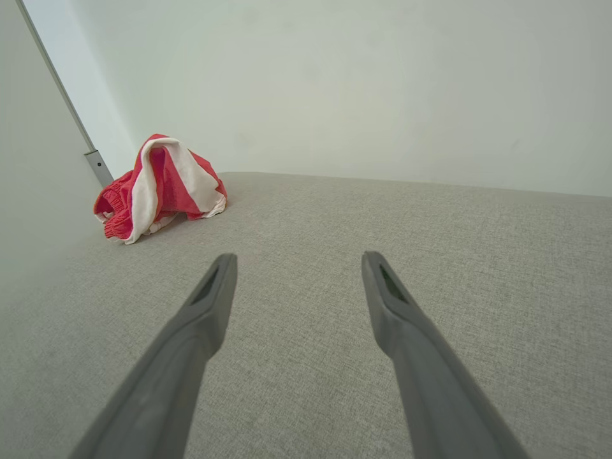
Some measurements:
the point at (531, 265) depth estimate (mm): 231
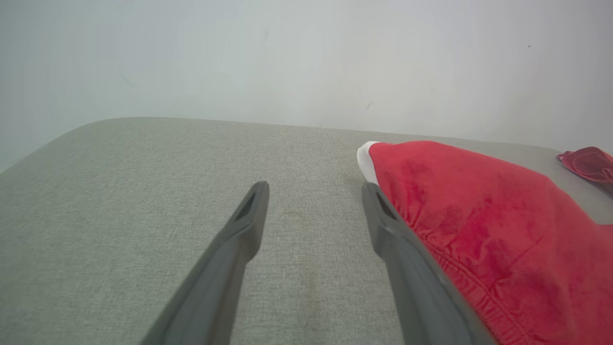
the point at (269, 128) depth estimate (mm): 410
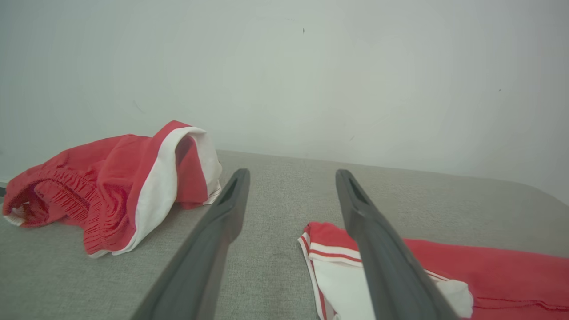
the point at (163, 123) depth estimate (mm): 584
